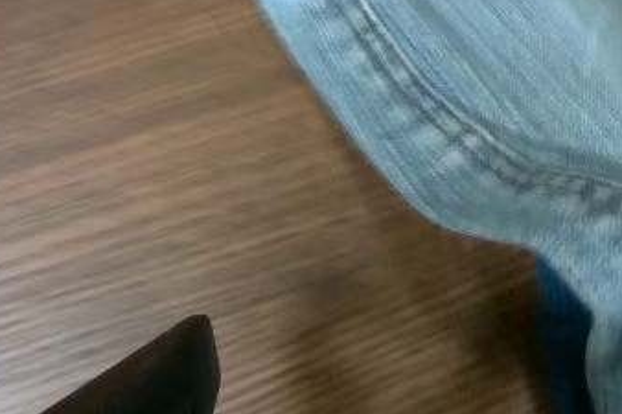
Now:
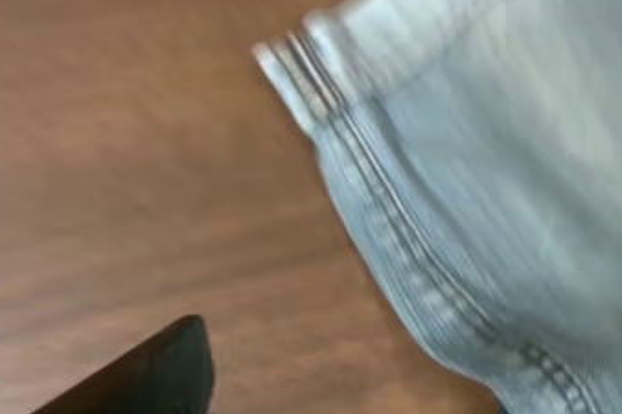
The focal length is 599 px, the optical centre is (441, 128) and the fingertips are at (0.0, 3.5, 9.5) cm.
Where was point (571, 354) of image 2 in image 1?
out of view
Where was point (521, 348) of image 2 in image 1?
[579, 189]
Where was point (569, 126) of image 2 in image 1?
out of view
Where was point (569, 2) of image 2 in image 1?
out of view
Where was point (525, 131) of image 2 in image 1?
out of view
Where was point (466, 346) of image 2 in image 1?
[487, 199]
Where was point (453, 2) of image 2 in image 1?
out of view
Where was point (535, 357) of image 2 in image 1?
[603, 199]
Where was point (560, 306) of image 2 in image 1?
[614, 139]
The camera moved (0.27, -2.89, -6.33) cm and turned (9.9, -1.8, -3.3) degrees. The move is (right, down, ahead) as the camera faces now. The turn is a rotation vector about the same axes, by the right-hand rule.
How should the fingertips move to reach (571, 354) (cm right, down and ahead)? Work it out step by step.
Same point in image 1: out of view, so can't triangulate
Depth by eye ~ 17.8 cm
Right of the camera = (x - centre x) * depth / focal length = (571 - 441) * 17.8 / 599 = 3.9 cm
Down from the camera = (y - centre y) * depth / focal length = (354 - 128) * 17.8 / 599 = 6.7 cm
From the fingertips = (right, down, depth) - fingertips = (3.9, 6.7, 17.8) - (0.0, 3.5, 9.5) = (3.9, 3.2, 8.3) cm
If I closed now, would that point be between the fingertips? no
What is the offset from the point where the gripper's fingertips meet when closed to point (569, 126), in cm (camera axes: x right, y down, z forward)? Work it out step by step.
Same point in image 1: out of view, so can't triangulate
Depth by eye ~ 19.0 cm
Right of the camera = (x - centre x) * depth / focal length = (569 - 441) * 19.0 / 599 = 4.1 cm
Down from the camera = (y - centre y) * depth / focal length = (126 - 128) * 19.0 / 599 = -0.1 cm
From the fingertips = (right, down, depth) - fingertips = (4.1, -0.1, 19.0) - (0.0, 3.5, 9.5) = (4.1, -3.6, 9.5) cm
If I closed now, would that point be between the fingertips? no
